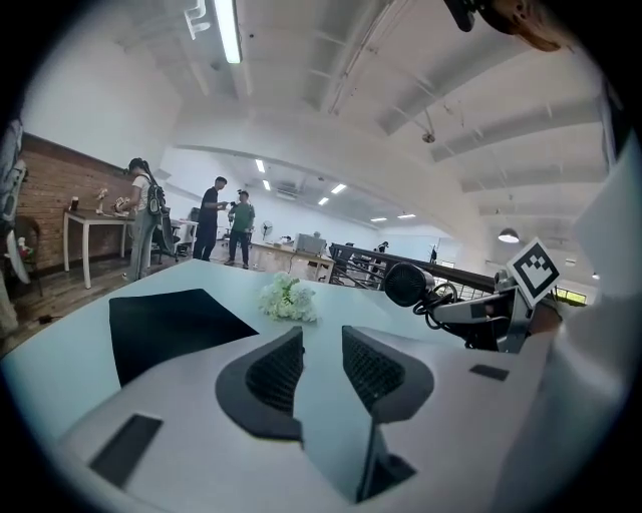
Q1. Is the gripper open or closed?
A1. The gripper is open, with a gap between its two black fingers.

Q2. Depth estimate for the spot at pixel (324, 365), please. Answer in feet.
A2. 0.8

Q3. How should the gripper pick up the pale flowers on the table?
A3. Close on them gently from both sides so that the petals aren't crushed.

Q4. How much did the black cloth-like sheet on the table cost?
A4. Can't tell from the photo.

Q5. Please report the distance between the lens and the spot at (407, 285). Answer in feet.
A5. 0.7

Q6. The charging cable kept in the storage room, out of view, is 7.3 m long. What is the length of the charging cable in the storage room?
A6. 7.3 m

